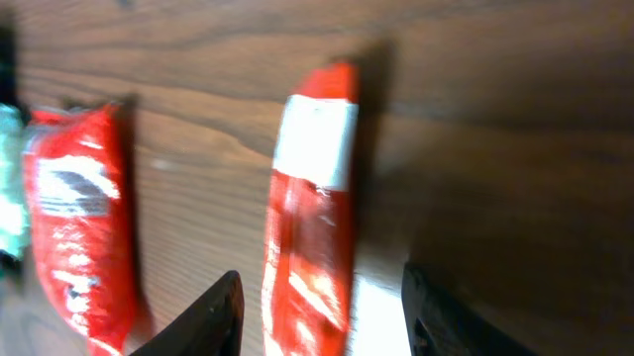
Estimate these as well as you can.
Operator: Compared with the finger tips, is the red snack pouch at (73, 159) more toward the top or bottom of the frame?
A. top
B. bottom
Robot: A. top
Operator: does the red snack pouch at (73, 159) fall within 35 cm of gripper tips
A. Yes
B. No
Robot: A. Yes
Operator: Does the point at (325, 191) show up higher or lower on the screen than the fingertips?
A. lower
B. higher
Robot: B. higher
